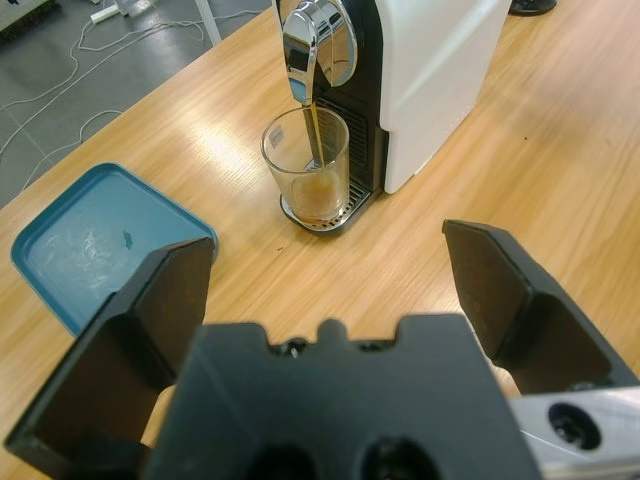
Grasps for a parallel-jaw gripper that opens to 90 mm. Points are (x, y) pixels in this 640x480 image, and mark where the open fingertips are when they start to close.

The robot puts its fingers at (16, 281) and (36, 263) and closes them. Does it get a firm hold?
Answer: Yes

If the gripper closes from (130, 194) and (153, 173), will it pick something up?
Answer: Yes

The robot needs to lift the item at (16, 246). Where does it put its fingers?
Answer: [[131, 199], [158, 172]]

